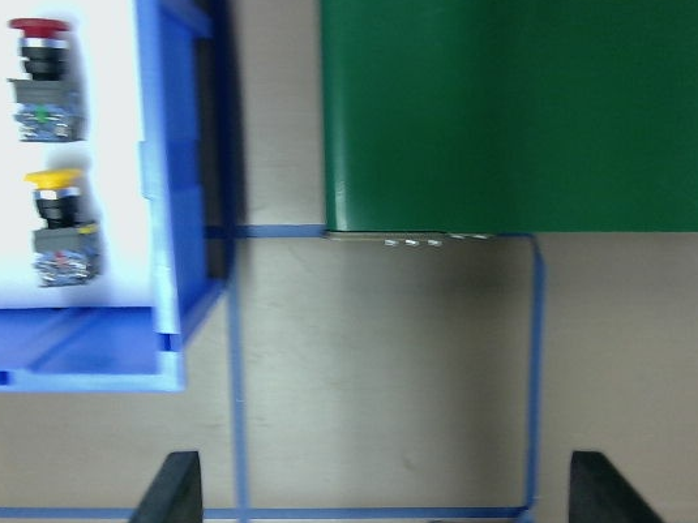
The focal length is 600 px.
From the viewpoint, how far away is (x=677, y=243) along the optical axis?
0.47m

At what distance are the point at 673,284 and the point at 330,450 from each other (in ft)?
1.00

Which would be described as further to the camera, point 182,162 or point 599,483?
point 182,162

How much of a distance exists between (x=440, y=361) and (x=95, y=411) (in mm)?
283

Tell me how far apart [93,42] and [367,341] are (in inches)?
11.66

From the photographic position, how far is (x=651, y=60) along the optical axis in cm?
38.1

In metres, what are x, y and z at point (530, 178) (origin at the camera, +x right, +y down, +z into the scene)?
(0.118, -0.054, 0.394)

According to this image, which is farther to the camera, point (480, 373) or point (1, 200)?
point (480, 373)

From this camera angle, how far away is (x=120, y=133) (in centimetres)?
42.1

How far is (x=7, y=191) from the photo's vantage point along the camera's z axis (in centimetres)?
42.8

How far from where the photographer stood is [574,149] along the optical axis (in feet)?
1.28

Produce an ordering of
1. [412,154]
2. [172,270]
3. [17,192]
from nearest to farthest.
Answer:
[172,270], [412,154], [17,192]

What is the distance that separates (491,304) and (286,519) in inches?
9.84

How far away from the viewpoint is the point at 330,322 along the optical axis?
483mm

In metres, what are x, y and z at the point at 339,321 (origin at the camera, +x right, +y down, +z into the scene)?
(-0.007, 0.048, 0.483)

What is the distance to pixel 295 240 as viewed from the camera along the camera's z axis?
18.49 inches

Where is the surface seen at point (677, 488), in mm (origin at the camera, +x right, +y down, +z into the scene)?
(277, 191, 515)

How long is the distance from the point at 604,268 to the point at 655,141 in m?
0.12

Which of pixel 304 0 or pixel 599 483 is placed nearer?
pixel 599 483

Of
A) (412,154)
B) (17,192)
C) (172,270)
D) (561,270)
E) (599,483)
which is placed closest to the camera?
(599,483)

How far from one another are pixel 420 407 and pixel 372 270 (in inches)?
4.78

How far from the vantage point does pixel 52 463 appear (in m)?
0.50

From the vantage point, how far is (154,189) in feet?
1.05
